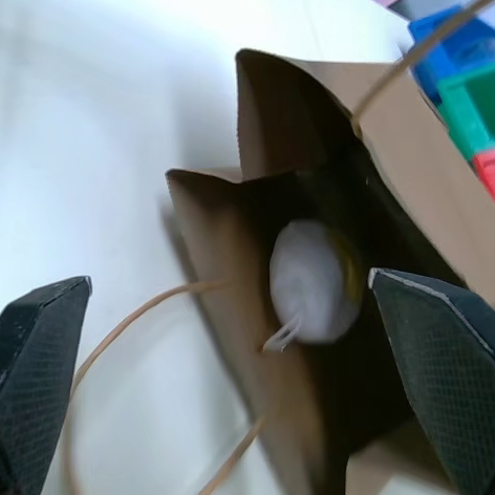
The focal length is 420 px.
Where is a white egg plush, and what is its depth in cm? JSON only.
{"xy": [313, 280], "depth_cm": 20.9}
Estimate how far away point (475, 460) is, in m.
0.066
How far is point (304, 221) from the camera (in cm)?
22.8
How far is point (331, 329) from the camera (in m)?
0.206
